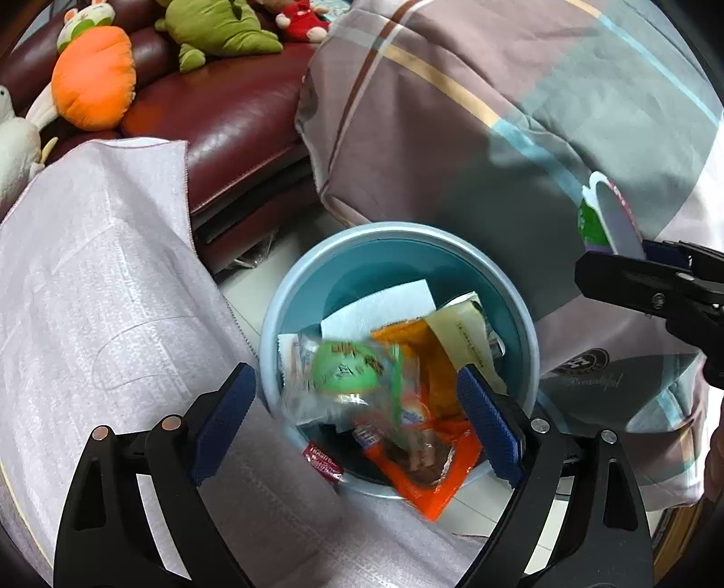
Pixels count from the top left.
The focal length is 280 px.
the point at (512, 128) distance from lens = 16.4 cm
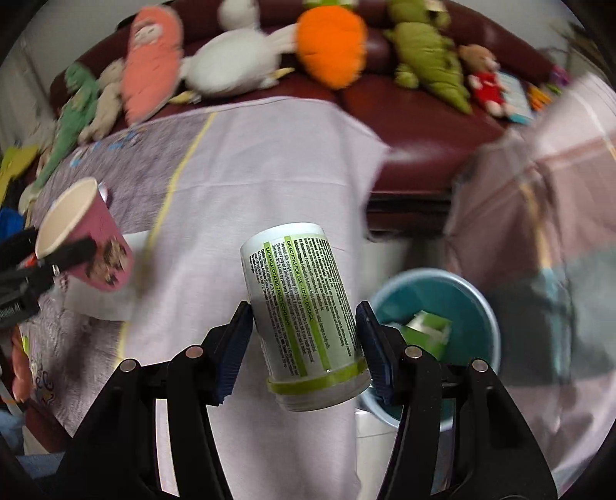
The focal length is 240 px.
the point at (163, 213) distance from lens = 29.9 cm
